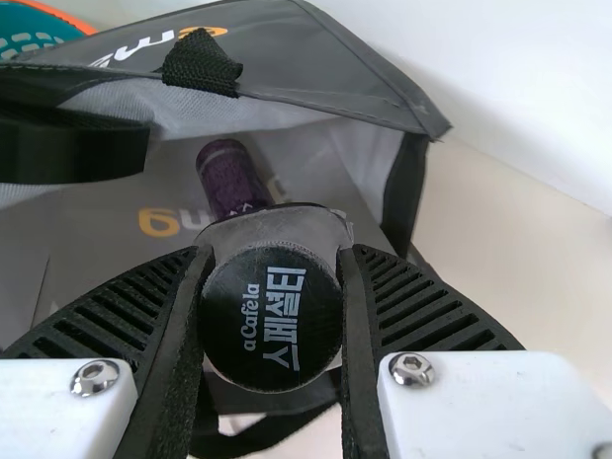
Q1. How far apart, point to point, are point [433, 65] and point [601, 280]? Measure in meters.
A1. about 0.255 meters

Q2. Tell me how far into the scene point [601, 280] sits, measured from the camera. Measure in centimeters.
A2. about 35.2 centimeters

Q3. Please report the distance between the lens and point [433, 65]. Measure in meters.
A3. about 0.378 meters

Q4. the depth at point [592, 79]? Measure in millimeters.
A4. about 293 millimeters

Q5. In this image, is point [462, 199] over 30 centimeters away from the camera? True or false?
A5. true

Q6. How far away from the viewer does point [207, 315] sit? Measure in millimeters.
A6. about 99 millimeters

